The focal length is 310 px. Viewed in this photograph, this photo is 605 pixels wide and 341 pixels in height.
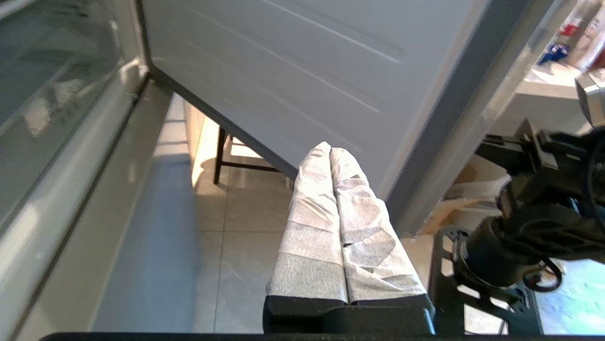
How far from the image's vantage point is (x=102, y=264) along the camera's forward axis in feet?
1.139

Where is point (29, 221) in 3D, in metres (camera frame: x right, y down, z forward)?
(-0.211, 0.037, 0.234)

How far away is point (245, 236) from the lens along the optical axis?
139.3 cm

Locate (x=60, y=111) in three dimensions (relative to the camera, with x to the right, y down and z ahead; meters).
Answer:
(-0.223, -0.057, 0.279)

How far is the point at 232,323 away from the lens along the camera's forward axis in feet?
3.585

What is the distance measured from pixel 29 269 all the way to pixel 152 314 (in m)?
0.332

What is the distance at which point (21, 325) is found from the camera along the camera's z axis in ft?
0.730

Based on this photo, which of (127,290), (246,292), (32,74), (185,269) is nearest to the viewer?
(32,74)

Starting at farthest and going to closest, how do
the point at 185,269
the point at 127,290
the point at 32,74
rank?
the point at 185,269 → the point at 127,290 → the point at 32,74

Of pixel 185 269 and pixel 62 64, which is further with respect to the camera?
pixel 185 269

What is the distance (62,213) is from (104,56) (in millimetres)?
208

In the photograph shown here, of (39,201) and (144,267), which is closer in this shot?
(39,201)

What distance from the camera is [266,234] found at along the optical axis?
55.82 inches

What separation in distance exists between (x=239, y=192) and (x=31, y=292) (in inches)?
53.36

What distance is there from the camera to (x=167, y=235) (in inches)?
25.61

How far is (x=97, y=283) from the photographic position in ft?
1.100

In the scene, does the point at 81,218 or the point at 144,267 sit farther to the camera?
the point at 144,267

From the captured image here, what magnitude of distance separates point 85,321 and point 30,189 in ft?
0.510

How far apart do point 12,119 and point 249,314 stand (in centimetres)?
105.9

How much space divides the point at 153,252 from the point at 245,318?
2.266 feet

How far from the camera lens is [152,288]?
52.2 cm

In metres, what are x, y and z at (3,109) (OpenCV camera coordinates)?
(-0.209, -0.045, 0.212)

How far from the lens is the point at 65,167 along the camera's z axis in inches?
11.26
